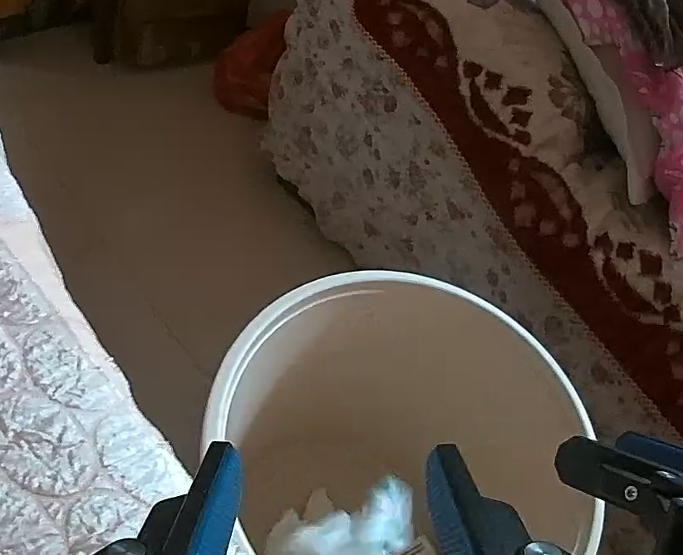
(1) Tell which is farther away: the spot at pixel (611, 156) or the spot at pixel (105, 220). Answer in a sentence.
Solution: The spot at pixel (105, 220) sits farther back.
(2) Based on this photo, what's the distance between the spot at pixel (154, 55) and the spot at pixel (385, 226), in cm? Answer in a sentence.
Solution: The distance is about 84.0 centimeters.
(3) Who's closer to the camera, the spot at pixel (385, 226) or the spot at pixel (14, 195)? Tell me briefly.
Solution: Looks like the spot at pixel (14, 195).
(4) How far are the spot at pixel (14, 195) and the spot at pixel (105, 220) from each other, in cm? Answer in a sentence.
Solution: My estimate is 65.8 centimeters.
